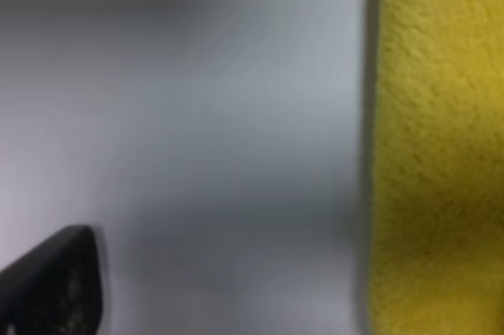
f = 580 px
Operator: How far is the yellow cloth at (492, 121) displaced sideways from the gripper fingers in millimetres? Reply in plain English.
Robot: That's 32 mm to the right.
Operator: Let me know the depth of the yellow cloth at (492, 121). Measure in millimetres. Reply in plain English.
Robot: Roughly 108 mm.
Operator: Tell me whether the hand should shift up or down, as the wrist camera sees it, to point at the yellow cloth at (492, 121). Reply in plain English.
Robot: Head up to aim at the yellow cloth at (492, 121).
